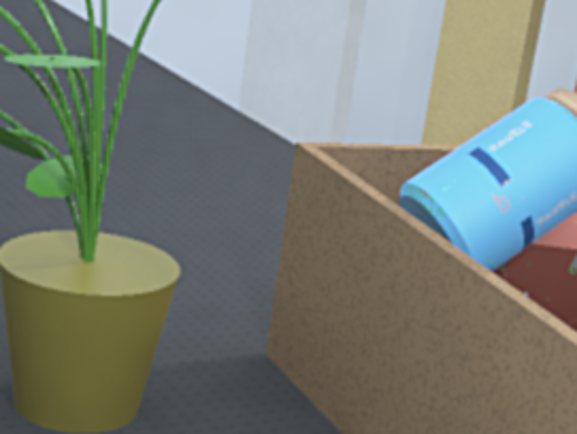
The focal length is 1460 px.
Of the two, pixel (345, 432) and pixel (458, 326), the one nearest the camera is pixel (458, 326).
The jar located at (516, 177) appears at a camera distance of 953 mm.
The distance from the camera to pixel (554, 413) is 782 mm.
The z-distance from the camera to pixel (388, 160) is 1099 mm.
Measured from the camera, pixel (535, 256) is 1023 mm away.
